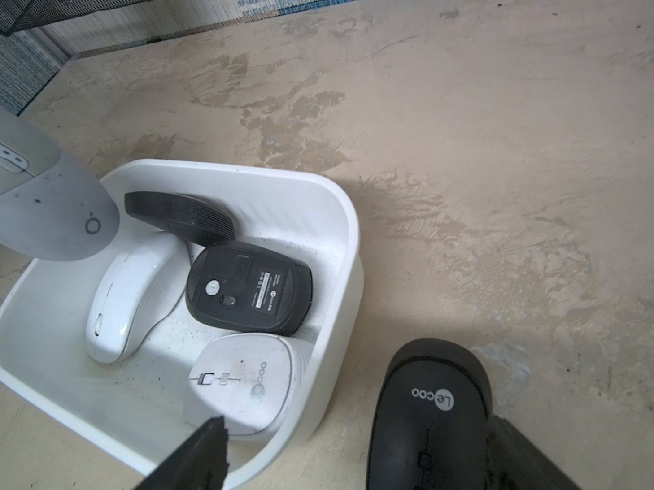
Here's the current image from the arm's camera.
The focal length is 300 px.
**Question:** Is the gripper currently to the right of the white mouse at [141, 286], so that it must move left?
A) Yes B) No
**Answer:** A

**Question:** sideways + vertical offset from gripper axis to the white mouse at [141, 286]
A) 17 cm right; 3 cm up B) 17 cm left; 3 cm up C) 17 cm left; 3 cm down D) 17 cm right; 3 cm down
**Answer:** C

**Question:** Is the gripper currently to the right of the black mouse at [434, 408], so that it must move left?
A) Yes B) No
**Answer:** B

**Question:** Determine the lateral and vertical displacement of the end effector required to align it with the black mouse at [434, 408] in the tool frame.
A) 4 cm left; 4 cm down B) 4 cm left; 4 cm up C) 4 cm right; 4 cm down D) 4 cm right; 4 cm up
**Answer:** C

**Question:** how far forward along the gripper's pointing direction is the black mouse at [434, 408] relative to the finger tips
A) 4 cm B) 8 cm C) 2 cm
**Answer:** A

